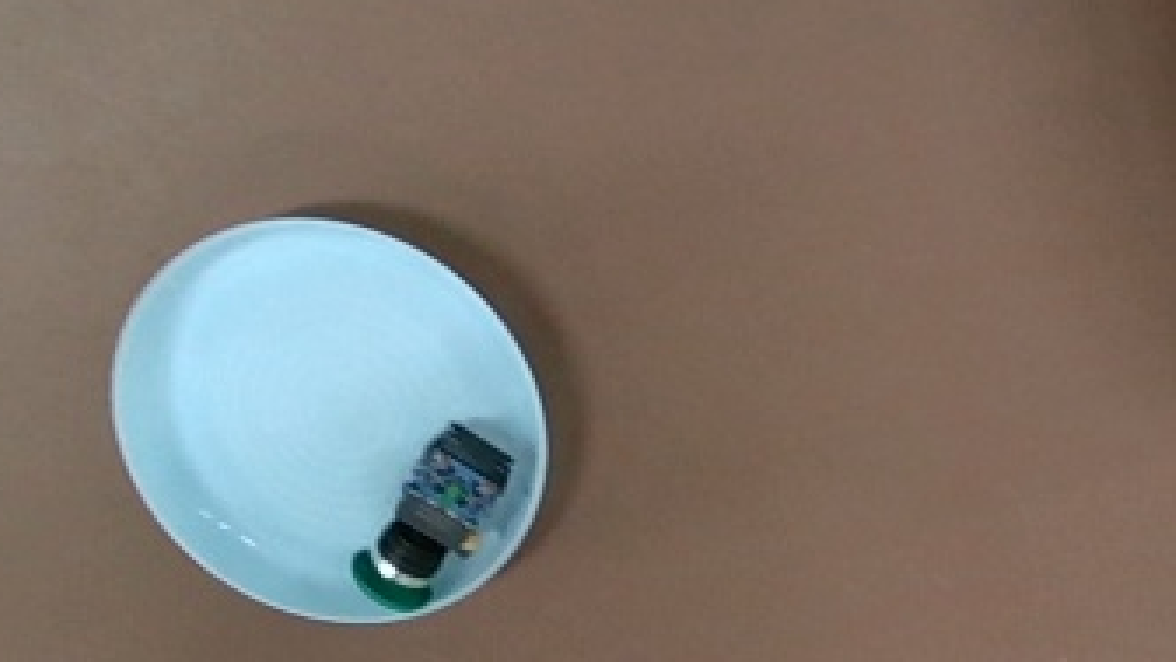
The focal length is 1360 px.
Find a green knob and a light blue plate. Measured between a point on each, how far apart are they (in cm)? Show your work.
Green knob: pixel (435, 506), depth ≈ 57.0 cm
Light blue plate: pixel (257, 394), depth ≈ 58.6 cm
Gap in the image plane ≈ 9.4 cm
Depth gap = 58.6 - 57.0 = 1.6 cm
Total distance = √(gap in the image plane² + depth gap²) = √(9.4² + 1.6²) = 9.5 cm
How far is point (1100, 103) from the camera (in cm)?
52.4
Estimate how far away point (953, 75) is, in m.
0.52
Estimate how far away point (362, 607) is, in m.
0.61
